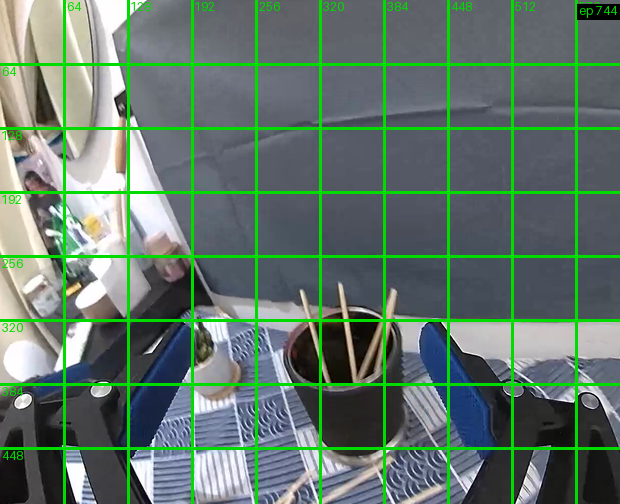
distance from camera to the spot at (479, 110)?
267 mm
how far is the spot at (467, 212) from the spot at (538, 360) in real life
235 mm
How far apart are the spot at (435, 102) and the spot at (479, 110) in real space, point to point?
49 mm
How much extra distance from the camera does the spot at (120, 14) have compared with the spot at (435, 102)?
95 mm
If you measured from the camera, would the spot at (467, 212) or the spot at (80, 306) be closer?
the spot at (467, 212)
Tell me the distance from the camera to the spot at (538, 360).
324 mm
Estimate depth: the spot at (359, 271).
465 mm
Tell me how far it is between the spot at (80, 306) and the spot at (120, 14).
600 mm
